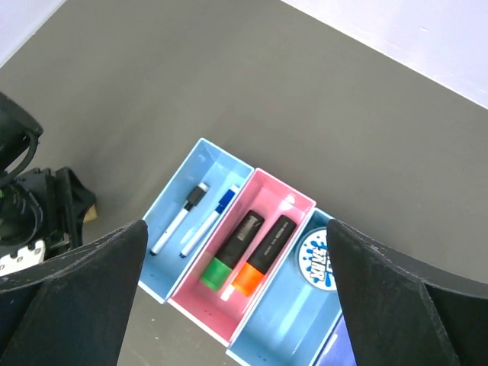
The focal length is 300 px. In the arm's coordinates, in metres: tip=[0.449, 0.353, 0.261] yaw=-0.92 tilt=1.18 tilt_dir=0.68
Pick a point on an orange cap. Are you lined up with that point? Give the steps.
Orange cap: at (248, 280)
Spot straight below the gripper: (251, 256)
Error right in the image ≈ -0.004 m
Error up in the image ≈ -0.027 m
Image right, in the arm's axes = (cos(yaw), sin(yaw)) = (cos(-0.92), sin(-0.92)) = (0.606, -0.796)
Image up, in the arm's axes = (-sin(yaw), cos(yaw)) = (0.796, 0.606)
Move = error right × image right + error up × image up = -0.004 × (0.606, -0.796) + (-0.027) × (0.796, 0.606) = (-0.024, -0.013) m
New position = tip + move = (0.449, 0.353) + (-0.024, -0.013) = (0.425, 0.340) m
Distance to move = √((-0.024)² + (-0.013)²) = 0.027 m
Lined up (within 0.02 m)? 0.027 ≥ 0.02, so no
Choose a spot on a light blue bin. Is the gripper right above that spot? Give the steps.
Light blue bin: at (210, 165)
Spot straight below the gripper: (251, 256)
Error right in the image ≈ -0.054 m
Error up in the image ≈ 0.119 m
Image right, in the arm's axes = (cos(yaw), sin(yaw)) = (cos(-0.92), sin(-0.92)) = (0.606, -0.796)
Image up, in the arm's axes = (-sin(yaw), cos(yaw)) = (0.796, 0.606)
Move = error right × image right + error up × image up = -0.054 × (0.606, -0.796) + 0.119 × (0.796, 0.606) = (0.062, 0.115) m
New position = tip + move = (0.449, 0.353) + (0.062, 0.115) = (0.511, 0.468) m
Distance to move = √(0.062² + 0.115²) = 0.131 m
Lined up (within 0.02 m)? 0.131 ≥ 0.02, so no
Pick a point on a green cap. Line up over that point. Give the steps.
Green cap: at (217, 272)
Spot straight below the gripper: (251, 256)
Error right in the image ≈ -0.040 m
Error up in the image ≈ -0.018 m
Image right, in the arm's axes = (cos(yaw), sin(yaw)) = (cos(-0.92), sin(-0.92)) = (0.606, -0.796)
Image up, in the arm's axes = (-sin(yaw), cos(yaw)) = (0.796, 0.606)
Move = error right × image right + error up × image up = -0.040 × (0.606, -0.796) + (-0.018) × (0.796, 0.606) = (-0.039, 0.021) m
New position = tip + move = (0.449, 0.353) + (-0.039, 0.021) = (0.410, 0.374) m
Distance to move = √((-0.039)² + 0.021²) = 0.044 m
Lined up already (within 0.02 m)? 0.044 ≥ 0.02, so no
